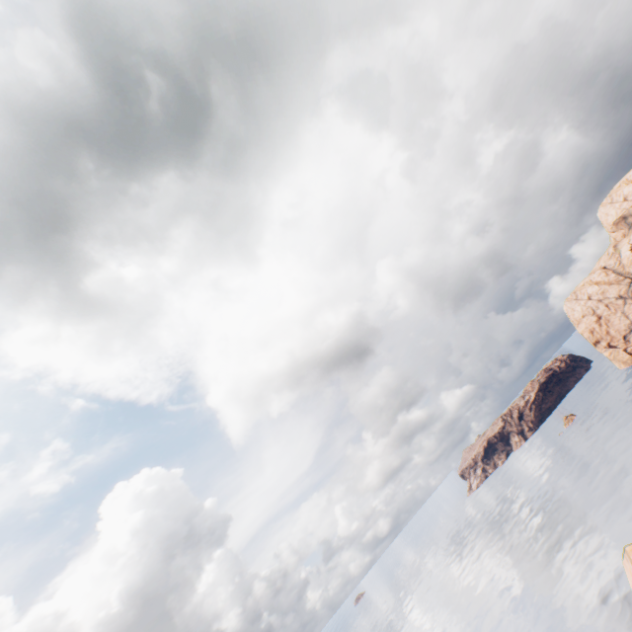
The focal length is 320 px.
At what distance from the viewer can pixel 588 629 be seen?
142ft

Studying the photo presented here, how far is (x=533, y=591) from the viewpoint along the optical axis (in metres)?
60.9

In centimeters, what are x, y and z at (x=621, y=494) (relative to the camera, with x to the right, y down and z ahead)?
(5734, 3344, 5928)

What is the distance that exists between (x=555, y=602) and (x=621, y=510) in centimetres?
1979

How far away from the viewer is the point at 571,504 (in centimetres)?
7319

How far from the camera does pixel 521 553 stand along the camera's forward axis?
251 feet

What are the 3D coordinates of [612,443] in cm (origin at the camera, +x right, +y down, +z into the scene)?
(7272, 3134, 7744)

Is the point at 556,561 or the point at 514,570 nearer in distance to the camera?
the point at 556,561

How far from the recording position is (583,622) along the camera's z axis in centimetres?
4494

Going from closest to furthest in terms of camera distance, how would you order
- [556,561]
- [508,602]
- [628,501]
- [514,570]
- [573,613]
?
[573,613]
[628,501]
[556,561]
[508,602]
[514,570]

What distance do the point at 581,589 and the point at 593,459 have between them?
41257 mm

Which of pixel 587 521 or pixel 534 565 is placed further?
pixel 534 565

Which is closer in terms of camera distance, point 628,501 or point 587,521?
point 628,501

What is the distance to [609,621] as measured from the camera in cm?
4131

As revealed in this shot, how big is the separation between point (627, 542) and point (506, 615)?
30.1 meters

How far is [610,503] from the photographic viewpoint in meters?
60.2

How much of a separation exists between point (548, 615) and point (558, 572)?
918 centimetres

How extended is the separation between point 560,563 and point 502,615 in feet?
55.0

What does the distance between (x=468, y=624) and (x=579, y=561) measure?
3517 centimetres

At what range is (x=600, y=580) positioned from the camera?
48000 millimetres

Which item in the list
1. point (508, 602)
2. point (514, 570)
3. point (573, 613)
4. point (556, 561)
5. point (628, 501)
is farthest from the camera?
point (514, 570)

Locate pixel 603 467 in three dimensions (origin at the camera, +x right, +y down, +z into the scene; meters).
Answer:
(66.10, 34.81, 72.56)

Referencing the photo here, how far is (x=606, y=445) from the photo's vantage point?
79.4 metres
